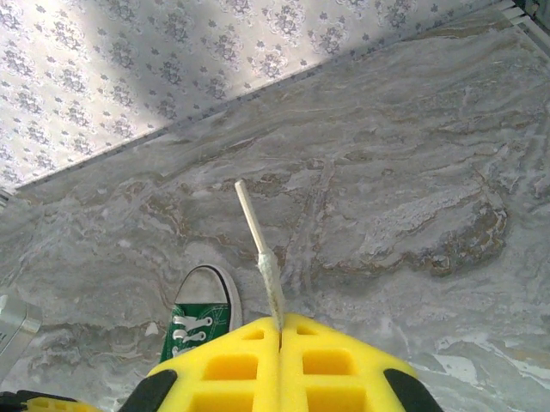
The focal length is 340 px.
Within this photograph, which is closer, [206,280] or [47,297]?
[206,280]

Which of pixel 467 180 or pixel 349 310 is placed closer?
pixel 349 310

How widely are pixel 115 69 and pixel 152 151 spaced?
16.4 cm

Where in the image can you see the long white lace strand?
[260,240]

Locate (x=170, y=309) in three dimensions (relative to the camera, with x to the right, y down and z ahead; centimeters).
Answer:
(-14.3, 14.0, 45.5)

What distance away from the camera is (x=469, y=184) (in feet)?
1.257

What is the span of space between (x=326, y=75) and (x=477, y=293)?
1.418 feet

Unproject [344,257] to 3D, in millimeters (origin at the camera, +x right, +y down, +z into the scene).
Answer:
(80, 61, 396)

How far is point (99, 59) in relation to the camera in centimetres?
59.4

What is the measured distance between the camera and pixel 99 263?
0.564 m

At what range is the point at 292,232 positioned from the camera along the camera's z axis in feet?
1.459

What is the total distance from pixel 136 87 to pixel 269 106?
0.861 feet

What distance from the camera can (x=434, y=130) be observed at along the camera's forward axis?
1.449 feet

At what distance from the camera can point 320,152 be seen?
0.501m

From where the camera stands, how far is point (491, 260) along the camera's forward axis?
33.2cm

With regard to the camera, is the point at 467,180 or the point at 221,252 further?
the point at 221,252

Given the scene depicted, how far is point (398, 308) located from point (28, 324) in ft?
1.015

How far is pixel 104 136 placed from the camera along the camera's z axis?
2.393 feet
